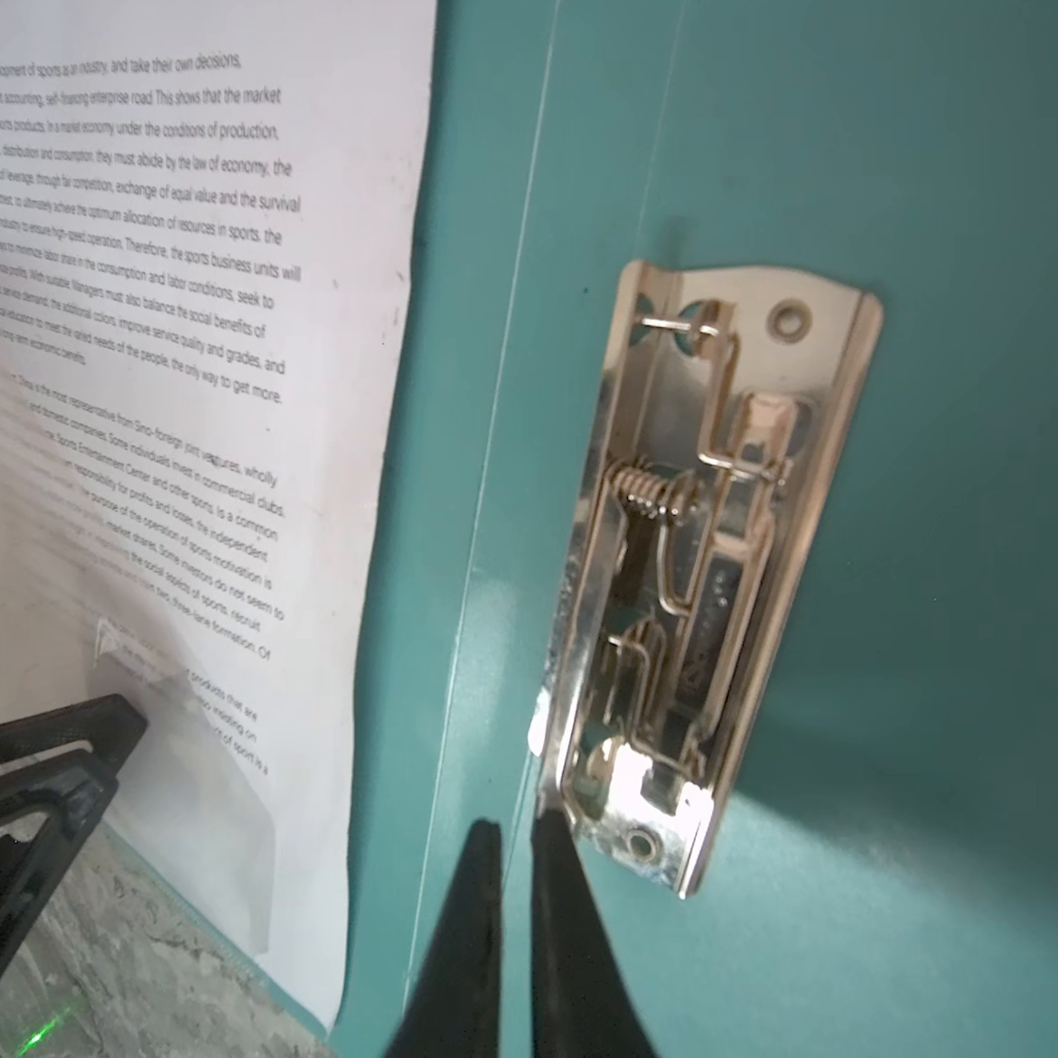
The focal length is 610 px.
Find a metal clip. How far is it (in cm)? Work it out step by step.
Location: (740, 351)
Endpoints: (573, 529), (791, 599)
Apparent size = √((791 − 573)² + (599 − 529)²) = 229 px
Physical size ≈ 3.3 cm
Depth = focal length × physical size / apparent size = 610 × 3.3 / 229 = 8.8 cm
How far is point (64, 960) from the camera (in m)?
0.263
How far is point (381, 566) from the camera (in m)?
0.130
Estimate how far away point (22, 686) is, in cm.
23.2
